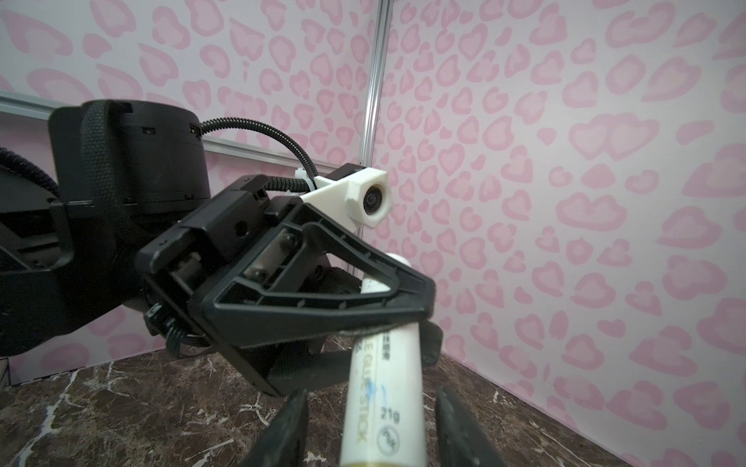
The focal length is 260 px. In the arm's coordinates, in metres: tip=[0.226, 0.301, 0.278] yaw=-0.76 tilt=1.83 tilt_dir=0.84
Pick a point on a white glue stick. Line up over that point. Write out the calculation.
White glue stick: at (387, 360)
Going straight down, the gripper lands at: (367, 383)
Gap right in the picture ≈ 0.005 m
Gap up in the picture ≈ -0.005 m (as if seen from straight overhead; perspective puts the point's pixel above the landing spot)
Picture right, in the arm's axes = (cos(yaw), sin(yaw)) = (cos(-0.76), sin(-0.76)) = (0.725, -0.689)
Picture up, in the arm's axes = (-sin(yaw), cos(yaw)) = (0.689, 0.725)
Move = gap right × picture right + gap up × picture up = 0.005 × (0.725, -0.689) + (-0.005) × (0.689, 0.725) = (0.000, -0.007) m
Goal = tip + move = (0.226, 0.301) + (0.000, -0.007) = (0.226, 0.294) m
Distance to move = √(0.000² + (-0.007)²) = 0.007 m
Already lined up (within 0.02 m)? 0.007 < 0.02, so yes
